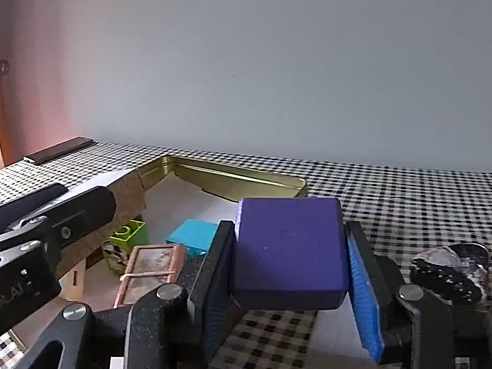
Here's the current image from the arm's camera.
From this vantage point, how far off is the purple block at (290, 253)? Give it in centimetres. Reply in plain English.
Looking through the camera, the purple block at (290, 253) is about 10.2 centimetres away.
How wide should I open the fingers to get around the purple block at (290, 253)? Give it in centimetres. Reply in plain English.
The span of the purple block at (290, 253) from edge to edge is 3.7 centimetres.
